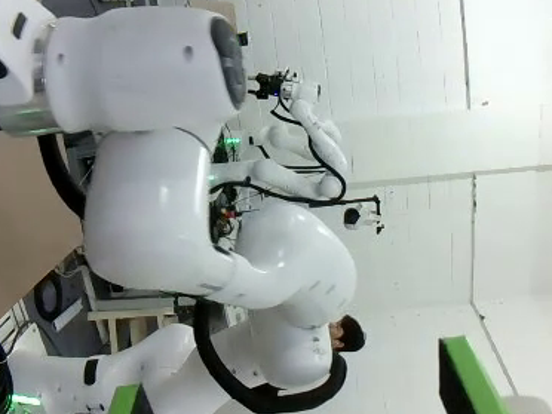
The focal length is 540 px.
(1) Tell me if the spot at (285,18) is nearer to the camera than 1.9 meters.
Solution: no
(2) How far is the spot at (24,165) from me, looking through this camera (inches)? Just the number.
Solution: 36
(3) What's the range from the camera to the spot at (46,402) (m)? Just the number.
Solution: 0.92
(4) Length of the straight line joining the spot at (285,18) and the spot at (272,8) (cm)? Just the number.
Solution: 12
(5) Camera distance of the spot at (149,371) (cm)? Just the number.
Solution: 92
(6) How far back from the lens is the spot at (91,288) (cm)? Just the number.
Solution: 255
